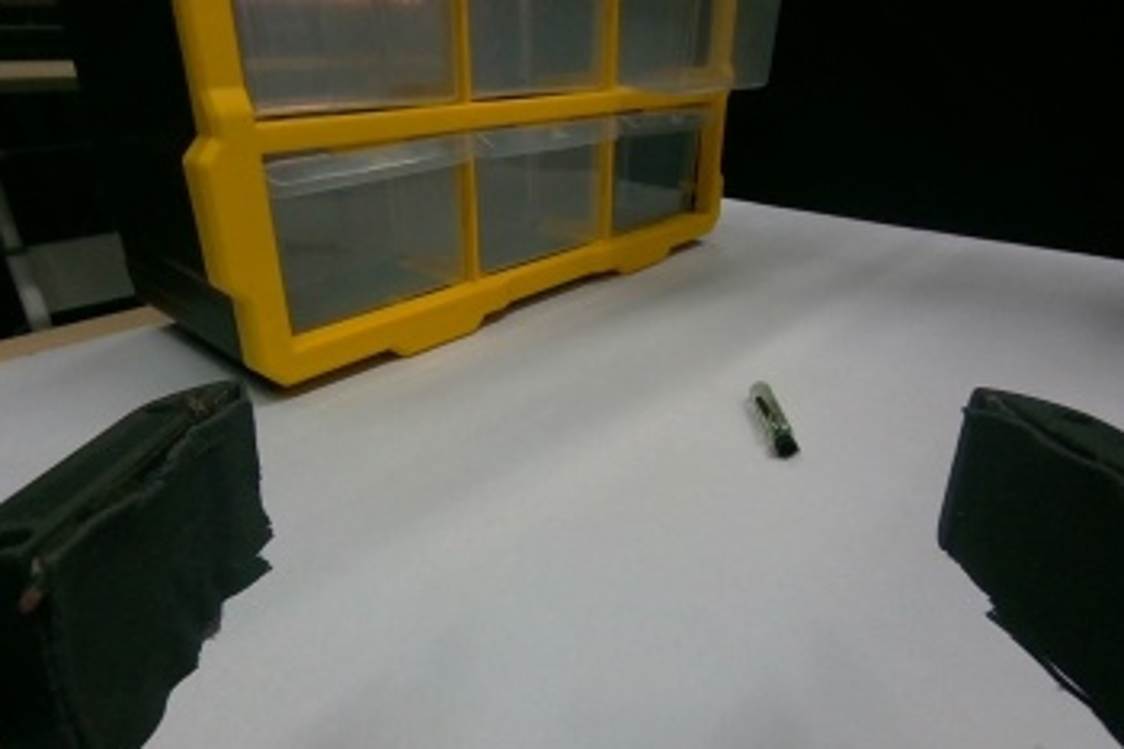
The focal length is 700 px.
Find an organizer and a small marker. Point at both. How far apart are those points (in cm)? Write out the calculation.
Organizer: at (401, 161), depth ≈ 32.8 cm
Small marker: at (763, 398), depth ≈ 30.6 cm
Gap across the image ≈ 19.8 cm
Depth gap = 32.8 - 30.6 = 2.2 cm
Straight-line distance = √(gap across the image² + depth gap²) = √(19.8² + 2.2²) = 19.9 cm
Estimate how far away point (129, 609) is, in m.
0.067
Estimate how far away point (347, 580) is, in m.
0.214
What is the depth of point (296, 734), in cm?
16.6
